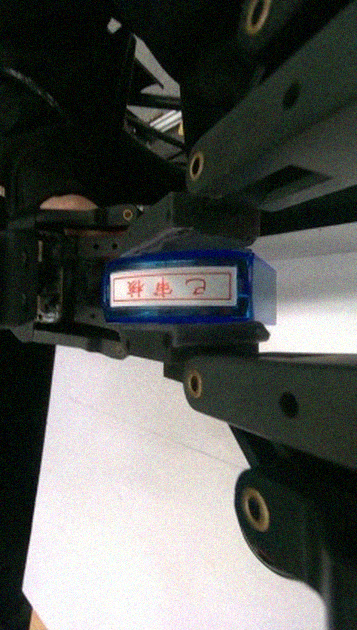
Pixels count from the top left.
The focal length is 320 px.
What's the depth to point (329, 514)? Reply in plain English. Approximately 0.048 meters.
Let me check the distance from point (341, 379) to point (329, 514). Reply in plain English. approx 0.021 meters
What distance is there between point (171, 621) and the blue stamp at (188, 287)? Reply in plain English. It comes to 0.349 meters.
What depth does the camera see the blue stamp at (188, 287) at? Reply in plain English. It's about 0.107 meters away.
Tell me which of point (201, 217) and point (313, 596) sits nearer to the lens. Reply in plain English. Looks like point (201, 217).
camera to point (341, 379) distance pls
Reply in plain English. 0.045 meters.
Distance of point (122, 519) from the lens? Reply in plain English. It's 0.357 meters away.
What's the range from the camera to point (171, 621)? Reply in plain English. 0.296 meters or so.
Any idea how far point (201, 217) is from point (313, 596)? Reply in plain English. Estimated: 0.271 meters.
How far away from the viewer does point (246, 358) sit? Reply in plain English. Estimated at 0.064 meters.
